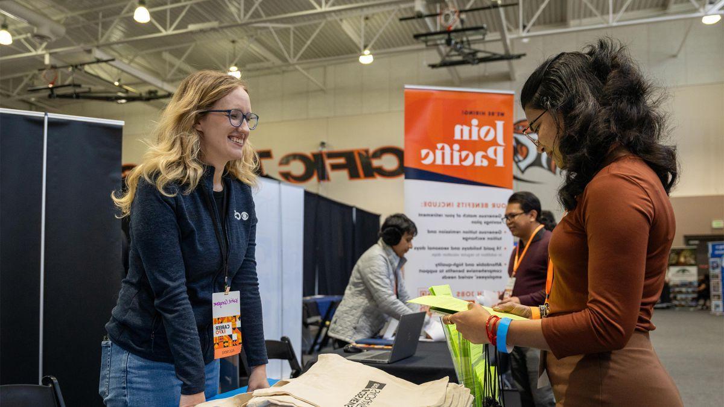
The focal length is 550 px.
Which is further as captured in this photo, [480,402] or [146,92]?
[146,92]

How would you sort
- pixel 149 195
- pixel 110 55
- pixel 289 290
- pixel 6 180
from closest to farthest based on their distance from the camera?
pixel 149 195 < pixel 6 180 < pixel 289 290 < pixel 110 55

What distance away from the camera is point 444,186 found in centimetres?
385

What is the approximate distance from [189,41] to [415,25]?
4.77 m

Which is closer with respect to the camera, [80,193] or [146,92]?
[80,193]

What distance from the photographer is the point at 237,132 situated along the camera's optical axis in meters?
1.36

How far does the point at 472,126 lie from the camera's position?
3.89 m

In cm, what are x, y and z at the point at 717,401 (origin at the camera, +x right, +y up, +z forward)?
(277, -154, 426)

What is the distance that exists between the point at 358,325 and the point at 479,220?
1.20 m

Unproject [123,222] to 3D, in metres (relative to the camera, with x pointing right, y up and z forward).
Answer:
(-1.45, -0.12, 3.33)

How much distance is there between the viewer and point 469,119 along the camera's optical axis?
3873mm

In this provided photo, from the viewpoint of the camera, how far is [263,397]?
0.94 meters

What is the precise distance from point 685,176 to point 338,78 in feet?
27.4

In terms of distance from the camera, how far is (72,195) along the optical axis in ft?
9.05

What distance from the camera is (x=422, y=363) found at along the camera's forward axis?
213 cm

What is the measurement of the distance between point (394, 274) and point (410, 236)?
29 centimetres

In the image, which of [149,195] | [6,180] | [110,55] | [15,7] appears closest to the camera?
[149,195]

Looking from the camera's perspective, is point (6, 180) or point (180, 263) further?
point (6, 180)

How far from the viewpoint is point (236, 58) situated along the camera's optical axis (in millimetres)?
12859

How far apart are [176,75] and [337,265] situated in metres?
7.93

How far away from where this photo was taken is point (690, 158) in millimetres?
12016

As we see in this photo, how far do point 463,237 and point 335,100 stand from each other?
10288mm

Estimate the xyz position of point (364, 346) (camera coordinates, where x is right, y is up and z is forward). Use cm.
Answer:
(1, -66, 253)
